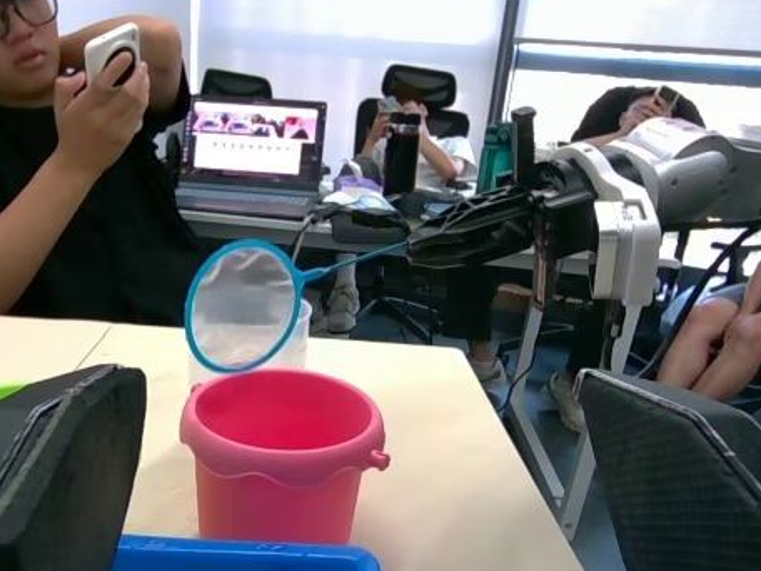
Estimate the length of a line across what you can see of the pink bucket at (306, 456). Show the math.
True size ≈ 10.4 cm
Edge pixels: (193, 451), (388, 460)
Apparent size = sqrt((388 - 193)^2 + (460 - 451)^2) = 195 px
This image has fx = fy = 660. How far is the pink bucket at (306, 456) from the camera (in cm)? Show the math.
Distance = focal length * true size / apparent size = 660 * 10.4 / 195 = 35.2 cm
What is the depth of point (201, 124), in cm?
129.1
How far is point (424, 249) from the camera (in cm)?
39.2
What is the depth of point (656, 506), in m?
0.078
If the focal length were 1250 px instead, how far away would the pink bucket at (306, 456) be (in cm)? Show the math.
Distance = focal length * true size / apparent size = 1250 * 10.4 / 195 = 66.7 cm
